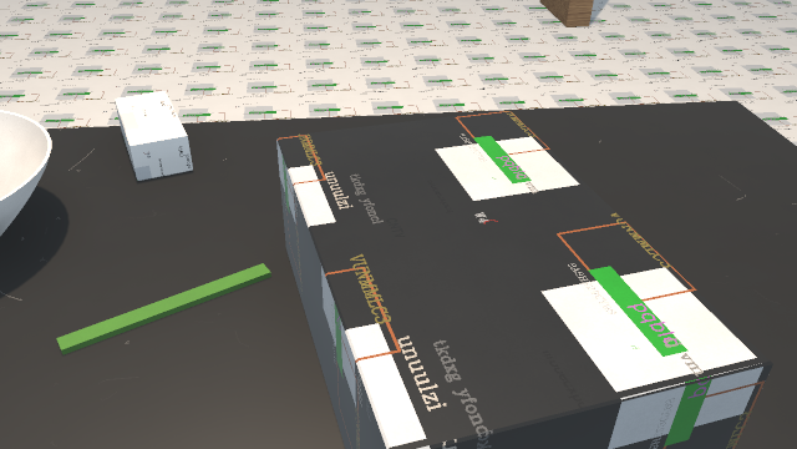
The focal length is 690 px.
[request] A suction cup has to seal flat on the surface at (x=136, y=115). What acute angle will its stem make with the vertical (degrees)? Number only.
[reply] 0
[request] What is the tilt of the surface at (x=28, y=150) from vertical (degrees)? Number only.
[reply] 37
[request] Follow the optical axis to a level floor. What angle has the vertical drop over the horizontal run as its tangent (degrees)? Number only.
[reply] 34
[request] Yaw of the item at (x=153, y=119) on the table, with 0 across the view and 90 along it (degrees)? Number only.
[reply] 64
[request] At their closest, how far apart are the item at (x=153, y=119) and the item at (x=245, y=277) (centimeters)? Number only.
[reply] 12.0
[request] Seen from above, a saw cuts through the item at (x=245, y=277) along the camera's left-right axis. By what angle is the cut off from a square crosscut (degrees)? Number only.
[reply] 55
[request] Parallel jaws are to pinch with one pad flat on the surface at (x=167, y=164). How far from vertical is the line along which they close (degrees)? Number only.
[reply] 90
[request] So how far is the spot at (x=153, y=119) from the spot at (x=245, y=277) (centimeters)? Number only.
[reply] 16.2
